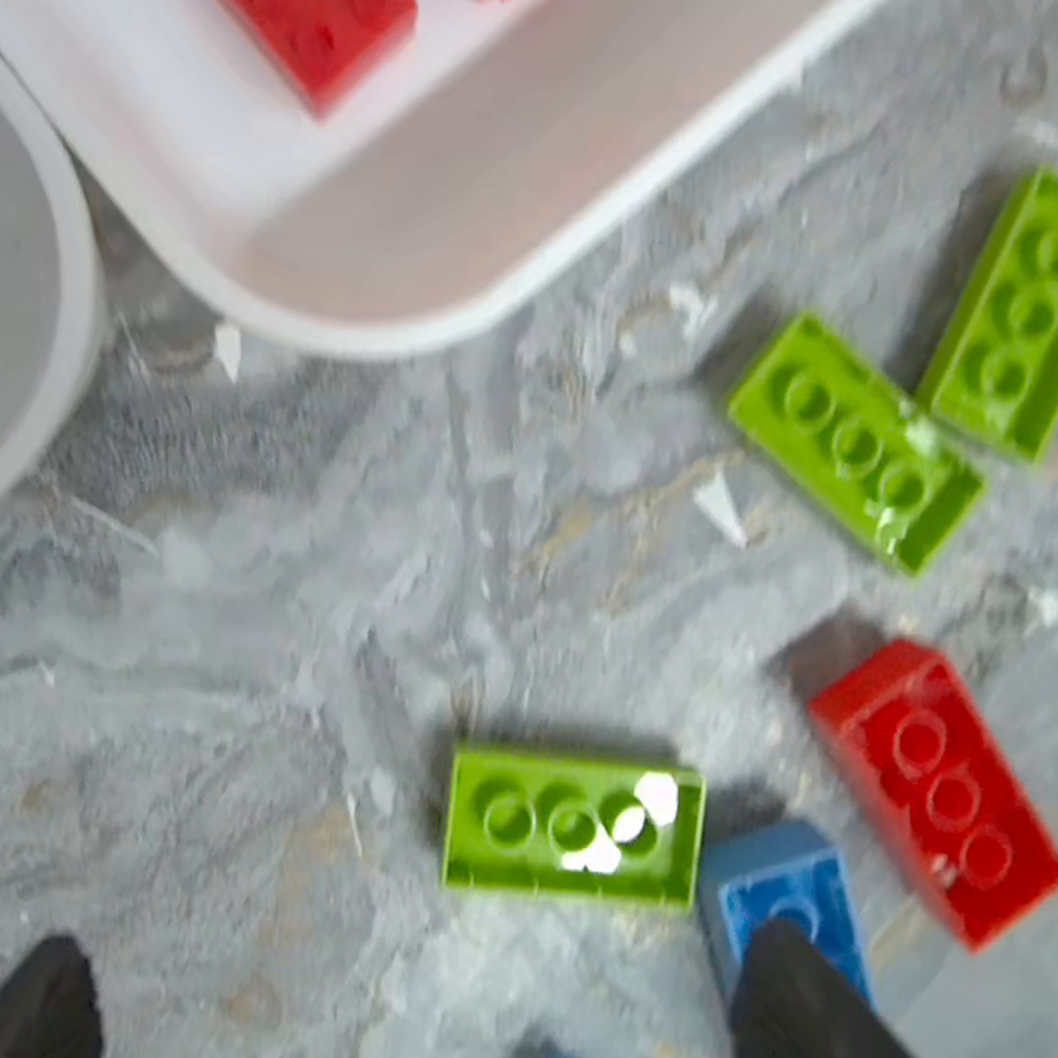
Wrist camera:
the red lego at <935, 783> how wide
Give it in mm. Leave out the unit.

34

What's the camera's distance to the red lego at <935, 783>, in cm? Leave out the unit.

24.4

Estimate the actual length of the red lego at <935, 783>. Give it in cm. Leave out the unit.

7.0

